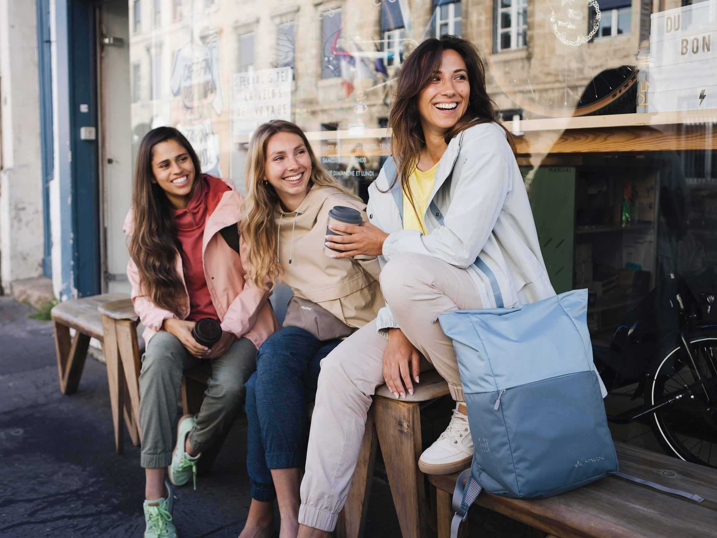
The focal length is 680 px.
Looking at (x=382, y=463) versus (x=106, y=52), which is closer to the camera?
(x=382, y=463)

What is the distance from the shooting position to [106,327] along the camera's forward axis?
3.37 meters

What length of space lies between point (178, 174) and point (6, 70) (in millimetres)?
5027

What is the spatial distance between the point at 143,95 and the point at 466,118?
3.58 meters

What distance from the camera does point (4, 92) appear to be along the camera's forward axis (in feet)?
23.1

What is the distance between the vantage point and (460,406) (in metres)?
1.95

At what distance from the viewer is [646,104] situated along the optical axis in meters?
2.34

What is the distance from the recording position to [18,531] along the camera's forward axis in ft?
8.58

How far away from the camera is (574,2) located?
255 centimetres

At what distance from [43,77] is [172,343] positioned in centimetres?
529

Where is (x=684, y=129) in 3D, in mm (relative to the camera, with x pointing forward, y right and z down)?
(2254, 1081, -462)

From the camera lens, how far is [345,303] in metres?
2.60

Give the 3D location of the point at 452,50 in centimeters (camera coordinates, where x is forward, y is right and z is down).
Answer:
(221, 31, -71)

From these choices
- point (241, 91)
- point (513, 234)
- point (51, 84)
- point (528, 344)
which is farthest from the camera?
point (51, 84)

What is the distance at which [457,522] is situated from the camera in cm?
174

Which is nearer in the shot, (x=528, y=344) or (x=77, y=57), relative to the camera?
(x=528, y=344)

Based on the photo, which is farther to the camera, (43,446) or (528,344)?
(43,446)

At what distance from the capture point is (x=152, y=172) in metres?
3.04

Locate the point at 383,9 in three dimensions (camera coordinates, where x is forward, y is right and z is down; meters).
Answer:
(3.32, 0.12, -1.27)

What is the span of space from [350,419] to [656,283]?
1.23 metres

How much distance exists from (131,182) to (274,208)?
315 cm

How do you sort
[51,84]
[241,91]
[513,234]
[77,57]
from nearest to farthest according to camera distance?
[513,234], [241,91], [77,57], [51,84]

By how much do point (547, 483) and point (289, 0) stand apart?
10.2 feet
